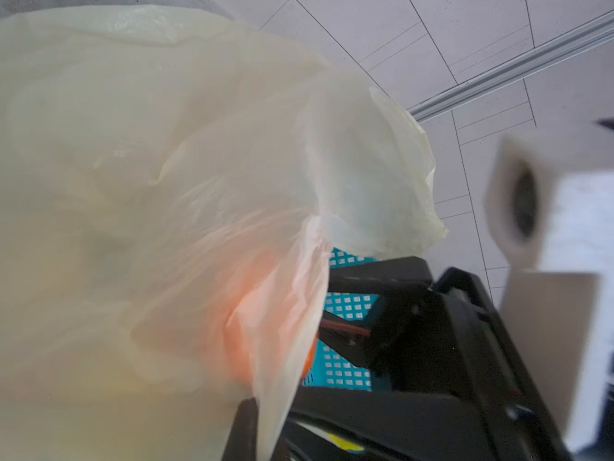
- The point at (462, 167) is how far from the camera? (Unit: inches)
- 33.4in
- The point at (359, 41) or the point at (394, 83), which one's closer?
- the point at (359, 41)
- does the point at (518, 41) exceed 20in in distance from the camera
True or false?
- true
- Depth reading at the point at (328, 45)? (Unit: inches)
- 23.5in
- how far apart the point at (328, 45) and the point at (462, 167)
(Unit: inches)
- 18.1in
- The point at (262, 403) or the point at (458, 2), farther from camera?
- the point at (458, 2)
- What distance is there between the point at (262, 403) and the point at (359, 41)? (Unit: inches)
- 25.7in
